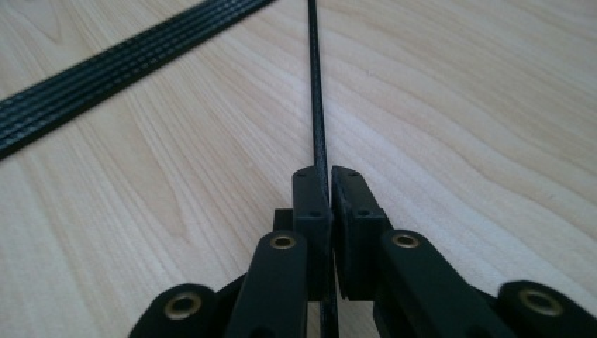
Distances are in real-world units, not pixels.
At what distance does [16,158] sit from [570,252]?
22.6 centimetres

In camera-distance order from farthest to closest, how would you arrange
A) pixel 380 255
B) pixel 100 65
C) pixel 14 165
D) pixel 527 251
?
pixel 100 65
pixel 14 165
pixel 527 251
pixel 380 255

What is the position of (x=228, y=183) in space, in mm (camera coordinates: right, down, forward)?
(-28, 6, 126)

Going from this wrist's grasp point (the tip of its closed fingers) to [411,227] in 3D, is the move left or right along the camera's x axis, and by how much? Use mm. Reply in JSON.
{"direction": "right", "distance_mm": 34}

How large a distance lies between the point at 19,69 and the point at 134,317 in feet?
0.48

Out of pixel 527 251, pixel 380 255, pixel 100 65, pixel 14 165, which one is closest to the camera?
pixel 380 255

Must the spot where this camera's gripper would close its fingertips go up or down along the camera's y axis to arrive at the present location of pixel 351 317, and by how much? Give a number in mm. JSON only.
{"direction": "down", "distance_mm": 34}

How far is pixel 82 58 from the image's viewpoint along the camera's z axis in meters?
0.16

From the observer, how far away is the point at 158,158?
13.2 cm

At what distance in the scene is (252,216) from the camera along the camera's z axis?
119 millimetres

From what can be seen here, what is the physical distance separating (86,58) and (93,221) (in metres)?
0.09

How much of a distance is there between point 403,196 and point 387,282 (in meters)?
0.06

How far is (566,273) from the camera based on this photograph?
0.11m

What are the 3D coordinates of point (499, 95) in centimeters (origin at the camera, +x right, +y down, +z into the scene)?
(9.4, -3.5, 14.3)

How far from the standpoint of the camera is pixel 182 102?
0.15 metres

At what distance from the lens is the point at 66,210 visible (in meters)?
0.12

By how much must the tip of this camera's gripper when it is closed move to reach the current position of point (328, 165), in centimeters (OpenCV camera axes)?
(0.3, -0.8, 1.1)

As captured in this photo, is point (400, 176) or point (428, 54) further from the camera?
point (428, 54)

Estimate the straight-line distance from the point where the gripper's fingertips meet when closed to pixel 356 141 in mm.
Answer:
32

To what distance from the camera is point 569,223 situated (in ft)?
0.37

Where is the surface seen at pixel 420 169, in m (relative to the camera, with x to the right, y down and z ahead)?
(0.050, 0.000, 0.126)

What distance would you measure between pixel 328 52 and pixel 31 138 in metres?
0.15

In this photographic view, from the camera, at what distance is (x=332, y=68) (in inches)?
6.03

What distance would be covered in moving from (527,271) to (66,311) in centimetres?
16.1

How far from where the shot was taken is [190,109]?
0.14 m

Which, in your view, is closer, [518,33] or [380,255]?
[380,255]
